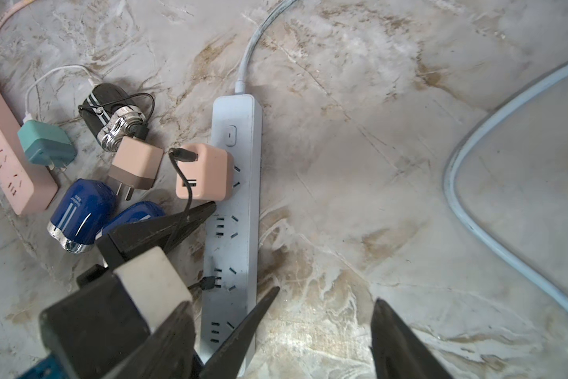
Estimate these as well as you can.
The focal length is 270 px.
**Along the gripper's pointing direction, would the pale power strip seen at <237, 248> lie beyond a 0.06 m advance? (yes/no)**
yes

**Which way to the teal charger from the tool tip, left or right?**
left

**Camera-to-pink power strip seen at <0, 150> range, in m? Number only.**
0.327

**How far to the left or right of where the gripper is pointing is the loose tan adapter, in m?**
left: 0.155

**How would you describe where the electric shaver is, relative to the fingers, on all three gripper axes, in m?**
left: 0.184, then up: 0.001, then forward: 0.209

**Left or right: where is the pale power strip seen at <237, 248> relative to the jaws?**
left

